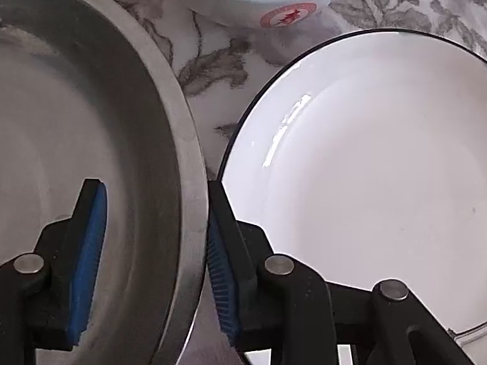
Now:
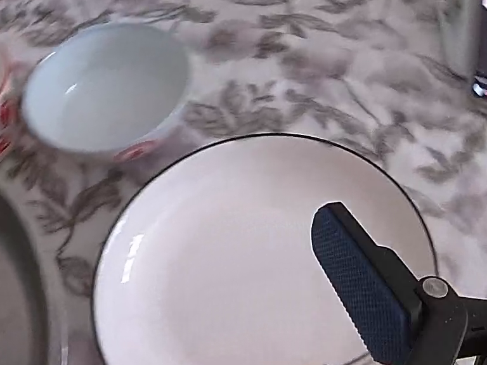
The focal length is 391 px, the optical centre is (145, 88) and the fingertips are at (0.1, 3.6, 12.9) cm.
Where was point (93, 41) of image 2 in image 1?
out of view
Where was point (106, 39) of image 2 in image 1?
out of view
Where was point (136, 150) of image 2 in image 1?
[290, 12]
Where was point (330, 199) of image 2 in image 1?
[481, 130]
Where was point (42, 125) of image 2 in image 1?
out of view
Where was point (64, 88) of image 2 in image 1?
out of view
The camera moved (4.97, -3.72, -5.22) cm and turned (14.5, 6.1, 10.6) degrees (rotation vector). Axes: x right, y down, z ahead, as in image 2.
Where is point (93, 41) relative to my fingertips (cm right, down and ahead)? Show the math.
Same point in image 1: out of view, so can't triangulate
Estimated depth ≈ 29.4 cm
Right of the camera = (x - centre x) × depth / focal length = (93 - 145) × 29.4 / 391 = -3.9 cm
Down from the camera = (y - centre y) × depth / focal length = (41 - 88) × 29.4 / 391 = -3.5 cm
From the fingertips = (right, down, depth) - fingertips = (-3.9, -3.5, 29.4) - (0.1, 3.6, 12.9) = (-4.0, -7.1, 16.5) cm
Between the fingers? no
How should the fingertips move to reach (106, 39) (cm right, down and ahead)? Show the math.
Same point in image 1: out of view, so can't triangulate
Estimated depth ≈ 29.4 cm
Right of the camera = (x - centre x) × depth / focal length = (106 - 145) × 29.4 / 391 = -2.9 cm
Down from the camera = (y - centre y) × depth / focal length = (39 - 88) × 29.4 / 391 = -3.7 cm
From the fingertips = (right, down, depth) - fingertips = (-2.9, -3.7, 29.4) - (0.1, 3.6, 12.9) = (-3.0, -7.3, 16.5) cm
Between the fingers? no
